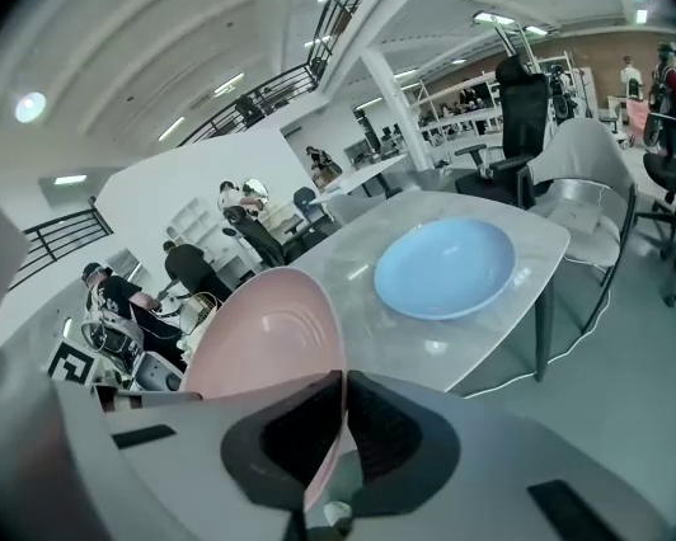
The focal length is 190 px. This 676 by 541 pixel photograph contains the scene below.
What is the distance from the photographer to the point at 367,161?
5.818 m

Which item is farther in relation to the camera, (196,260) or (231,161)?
(231,161)

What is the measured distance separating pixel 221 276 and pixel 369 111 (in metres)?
6.397

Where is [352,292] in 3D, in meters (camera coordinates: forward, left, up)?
(0.422, -0.032, -0.049)

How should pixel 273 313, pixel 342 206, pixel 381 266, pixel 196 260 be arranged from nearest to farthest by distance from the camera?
pixel 273 313 < pixel 381 266 < pixel 342 206 < pixel 196 260

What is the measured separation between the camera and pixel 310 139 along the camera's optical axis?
204.09 inches

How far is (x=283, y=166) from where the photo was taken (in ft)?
11.284

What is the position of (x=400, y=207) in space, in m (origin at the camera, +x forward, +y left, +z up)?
(0.626, -0.215, 0.218)

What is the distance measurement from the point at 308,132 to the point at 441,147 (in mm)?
4003

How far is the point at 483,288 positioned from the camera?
244 millimetres

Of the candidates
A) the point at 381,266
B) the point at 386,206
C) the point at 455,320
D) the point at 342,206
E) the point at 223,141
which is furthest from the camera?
the point at 223,141

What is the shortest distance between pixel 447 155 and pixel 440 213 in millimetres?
3780

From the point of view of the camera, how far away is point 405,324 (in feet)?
0.945

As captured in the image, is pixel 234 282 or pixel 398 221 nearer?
pixel 398 221

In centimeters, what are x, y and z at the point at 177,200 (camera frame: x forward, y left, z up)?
(294.0, 302.6, 135.1)

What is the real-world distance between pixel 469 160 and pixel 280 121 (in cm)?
442.2

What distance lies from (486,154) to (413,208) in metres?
3.164

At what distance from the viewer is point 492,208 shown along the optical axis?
1.211 feet

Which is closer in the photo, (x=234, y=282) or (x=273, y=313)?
(x=273, y=313)

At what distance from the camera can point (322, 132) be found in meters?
5.203

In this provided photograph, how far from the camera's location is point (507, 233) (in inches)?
11.69

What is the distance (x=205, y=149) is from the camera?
2868 mm

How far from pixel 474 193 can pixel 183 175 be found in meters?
4.349
